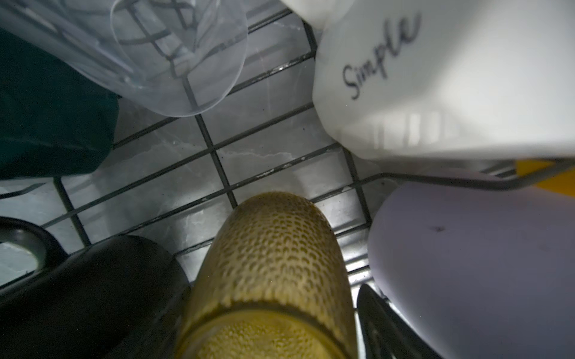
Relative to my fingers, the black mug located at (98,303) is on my left.
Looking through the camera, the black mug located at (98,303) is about 4 in away.
